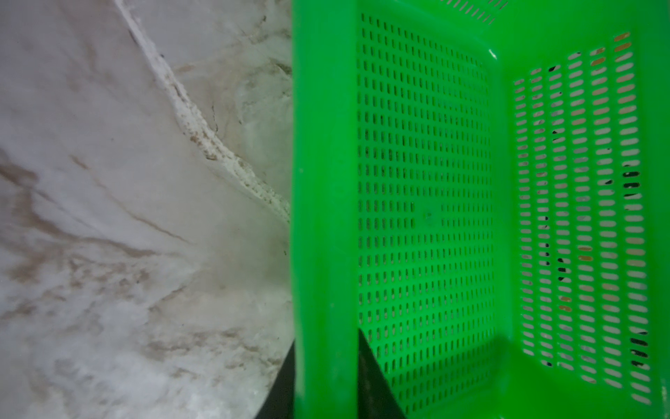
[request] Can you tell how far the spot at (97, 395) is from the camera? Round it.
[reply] ~0.11 m
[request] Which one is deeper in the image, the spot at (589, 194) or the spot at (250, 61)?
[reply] the spot at (589, 194)
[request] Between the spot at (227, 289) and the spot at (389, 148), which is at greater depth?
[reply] the spot at (389, 148)
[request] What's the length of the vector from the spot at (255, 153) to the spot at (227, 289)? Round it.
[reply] ~0.07 m
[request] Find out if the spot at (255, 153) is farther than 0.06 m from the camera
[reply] yep
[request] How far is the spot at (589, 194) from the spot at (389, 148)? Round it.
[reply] ~0.16 m
